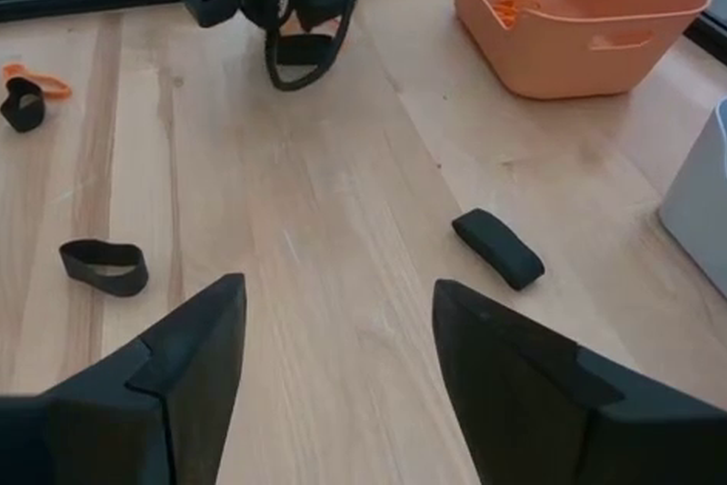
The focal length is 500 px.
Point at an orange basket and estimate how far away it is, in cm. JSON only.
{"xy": [578, 6], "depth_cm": 50.0}
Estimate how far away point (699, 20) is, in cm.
46.8
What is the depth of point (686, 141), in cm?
38.0
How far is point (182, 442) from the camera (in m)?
0.064
